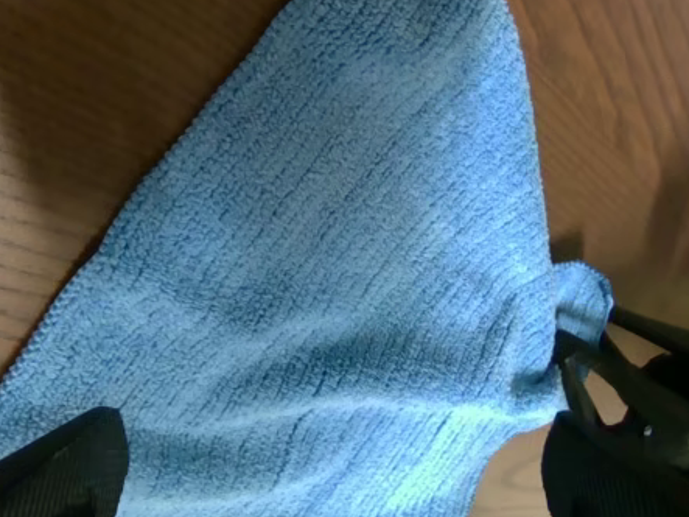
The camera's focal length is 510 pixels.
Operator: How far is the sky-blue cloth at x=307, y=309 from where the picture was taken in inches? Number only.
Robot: 8
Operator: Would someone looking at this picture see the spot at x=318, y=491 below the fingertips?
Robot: yes
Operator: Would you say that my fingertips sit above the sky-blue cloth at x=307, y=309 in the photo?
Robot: no
